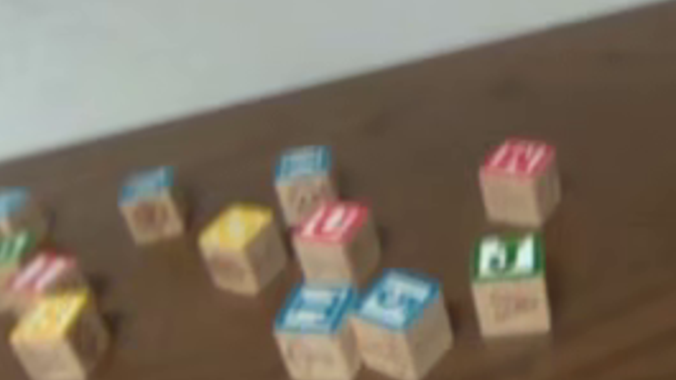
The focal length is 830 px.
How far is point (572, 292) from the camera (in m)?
0.370
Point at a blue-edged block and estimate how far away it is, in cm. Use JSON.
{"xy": [317, 307], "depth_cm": 35.3}
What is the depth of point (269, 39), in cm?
61.6
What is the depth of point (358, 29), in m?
0.617
